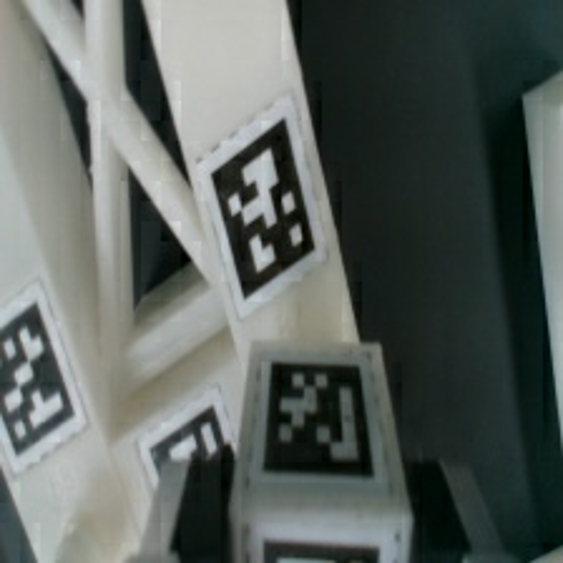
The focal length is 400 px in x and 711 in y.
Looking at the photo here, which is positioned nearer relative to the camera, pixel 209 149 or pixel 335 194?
pixel 209 149

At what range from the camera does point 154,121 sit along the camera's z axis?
0.641 ft

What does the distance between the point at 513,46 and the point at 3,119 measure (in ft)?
0.66

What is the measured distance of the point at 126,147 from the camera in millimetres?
108

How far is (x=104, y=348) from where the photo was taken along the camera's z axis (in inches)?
4.65

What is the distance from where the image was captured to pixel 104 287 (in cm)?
11.6

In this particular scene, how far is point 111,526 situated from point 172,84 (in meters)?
0.07

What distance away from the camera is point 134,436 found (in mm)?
113

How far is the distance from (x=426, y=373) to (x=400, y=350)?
15 millimetres

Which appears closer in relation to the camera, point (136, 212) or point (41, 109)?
point (41, 109)

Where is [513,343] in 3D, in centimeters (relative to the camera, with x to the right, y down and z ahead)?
(11.9, 1.9, 20.8)

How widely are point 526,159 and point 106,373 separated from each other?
0.630 feet

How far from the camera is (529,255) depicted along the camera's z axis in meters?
0.20

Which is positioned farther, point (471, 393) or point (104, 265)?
point (471, 393)

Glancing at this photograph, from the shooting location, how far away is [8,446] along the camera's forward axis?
0.379ft

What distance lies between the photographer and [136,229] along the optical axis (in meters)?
0.20

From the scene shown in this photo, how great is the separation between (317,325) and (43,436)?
8.1 centimetres

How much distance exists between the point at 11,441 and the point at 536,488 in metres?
0.25

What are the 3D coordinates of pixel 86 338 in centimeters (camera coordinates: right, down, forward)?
(-5.7, 1.0, 11.5)

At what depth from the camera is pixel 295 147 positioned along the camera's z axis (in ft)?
0.32

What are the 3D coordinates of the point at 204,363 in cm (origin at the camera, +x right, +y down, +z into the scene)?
(-2.3, 1.4, 11.3)

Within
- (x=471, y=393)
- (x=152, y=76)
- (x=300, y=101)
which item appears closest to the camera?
(x=300, y=101)

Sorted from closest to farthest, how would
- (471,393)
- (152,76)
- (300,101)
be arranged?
1. (300,101)
2. (152,76)
3. (471,393)
